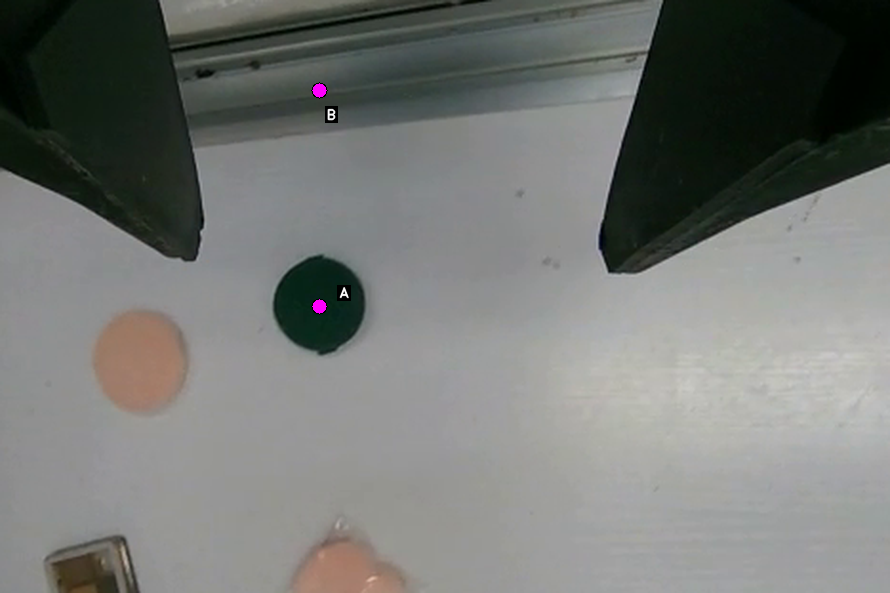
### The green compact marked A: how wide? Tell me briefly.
Close to 5.2 cm.

